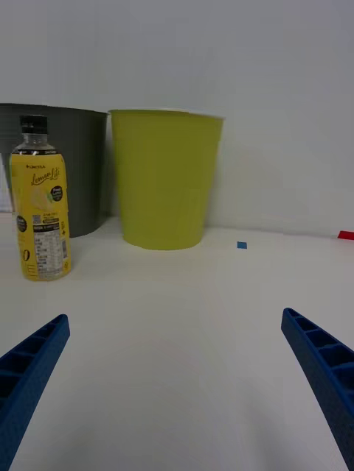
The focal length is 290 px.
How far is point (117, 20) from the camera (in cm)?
54.5
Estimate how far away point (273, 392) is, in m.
0.236
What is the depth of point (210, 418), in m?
0.211
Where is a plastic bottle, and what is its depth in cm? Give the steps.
Location: (41, 207)
Edges: (32, 115), (47, 280)
Apparent size = √((47 - 32)² + (280 - 115)²) = 166 px
True size ≈ 20.4 cm
Depth = focal length · true size / apparent size = 290 · 20.4 / 166 = 35.6 cm
